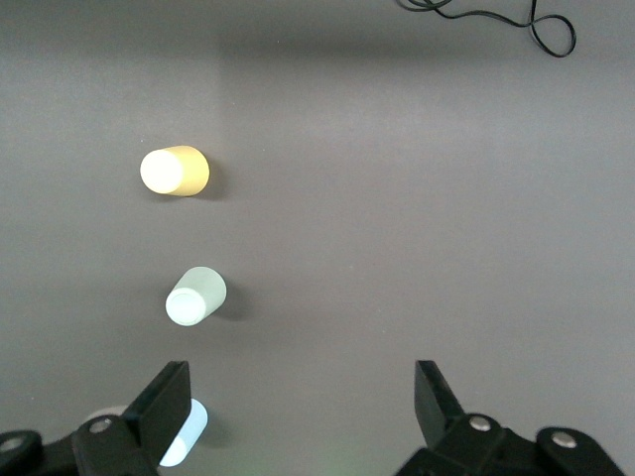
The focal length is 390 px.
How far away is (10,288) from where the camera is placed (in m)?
0.61

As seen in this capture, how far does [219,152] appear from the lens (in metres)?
0.58

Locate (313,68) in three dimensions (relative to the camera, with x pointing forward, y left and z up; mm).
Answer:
(557, 10, 249)

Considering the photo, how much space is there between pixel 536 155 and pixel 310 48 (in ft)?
1.24

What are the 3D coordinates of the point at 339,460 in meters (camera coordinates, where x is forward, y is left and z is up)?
(0.678, -0.035, -0.394)

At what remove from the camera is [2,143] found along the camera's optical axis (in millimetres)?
571

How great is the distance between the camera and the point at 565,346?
643 mm

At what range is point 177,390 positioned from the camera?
14.0 centimetres

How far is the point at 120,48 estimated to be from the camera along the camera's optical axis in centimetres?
54.8

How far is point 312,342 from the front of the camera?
0.64m

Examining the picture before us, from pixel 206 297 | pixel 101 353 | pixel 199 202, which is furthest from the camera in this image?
pixel 101 353

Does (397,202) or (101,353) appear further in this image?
(101,353)

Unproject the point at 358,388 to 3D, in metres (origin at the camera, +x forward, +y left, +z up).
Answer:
(0.653, -0.066, -0.254)

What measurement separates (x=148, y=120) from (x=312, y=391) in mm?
506

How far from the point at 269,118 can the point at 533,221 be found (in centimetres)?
44.0

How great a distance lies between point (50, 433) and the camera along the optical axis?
2.165 ft

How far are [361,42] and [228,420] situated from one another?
0.65 meters

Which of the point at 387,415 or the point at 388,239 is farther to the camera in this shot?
the point at 387,415

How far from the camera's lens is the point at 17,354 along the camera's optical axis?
0.63 m

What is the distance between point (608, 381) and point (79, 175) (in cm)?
93.4

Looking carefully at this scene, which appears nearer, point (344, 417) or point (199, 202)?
point (199, 202)

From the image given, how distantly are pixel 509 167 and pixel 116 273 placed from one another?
639 millimetres

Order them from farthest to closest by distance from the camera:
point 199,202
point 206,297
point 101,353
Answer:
point 101,353 → point 199,202 → point 206,297
